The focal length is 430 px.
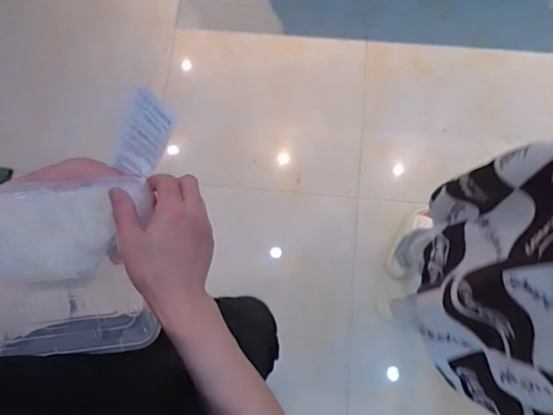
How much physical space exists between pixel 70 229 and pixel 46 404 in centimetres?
16.4

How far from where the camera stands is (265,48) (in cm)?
167.1

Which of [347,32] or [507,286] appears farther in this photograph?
[347,32]

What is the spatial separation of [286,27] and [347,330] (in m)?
1.26

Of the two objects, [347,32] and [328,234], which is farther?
[347,32]

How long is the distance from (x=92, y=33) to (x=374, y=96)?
1.10m

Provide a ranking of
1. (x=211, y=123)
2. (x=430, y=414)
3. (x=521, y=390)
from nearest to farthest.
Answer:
(x=521, y=390) → (x=430, y=414) → (x=211, y=123)

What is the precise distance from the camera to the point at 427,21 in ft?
5.87

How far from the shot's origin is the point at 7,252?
416 millimetres

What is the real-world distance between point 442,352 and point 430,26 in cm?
152.9

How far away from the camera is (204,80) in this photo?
1.72 m

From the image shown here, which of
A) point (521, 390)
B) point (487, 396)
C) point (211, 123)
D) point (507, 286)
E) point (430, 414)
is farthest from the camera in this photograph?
point (211, 123)

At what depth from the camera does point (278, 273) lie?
1.55 m

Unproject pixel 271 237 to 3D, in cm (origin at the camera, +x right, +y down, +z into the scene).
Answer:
(-1.8, 10.9, 156.5)

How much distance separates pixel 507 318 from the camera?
22.35 inches

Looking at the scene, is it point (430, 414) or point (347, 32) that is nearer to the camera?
point (430, 414)

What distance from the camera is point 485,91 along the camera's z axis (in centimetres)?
163.3

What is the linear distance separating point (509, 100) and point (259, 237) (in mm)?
1056

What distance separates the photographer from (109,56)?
166.1 centimetres

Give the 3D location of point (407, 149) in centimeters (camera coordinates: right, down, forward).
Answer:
(53.9, -23.9, 178.2)

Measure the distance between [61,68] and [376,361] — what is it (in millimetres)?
1614

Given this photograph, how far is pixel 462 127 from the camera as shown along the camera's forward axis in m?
1.70

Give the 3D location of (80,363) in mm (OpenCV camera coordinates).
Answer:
(-187, 149, 415)
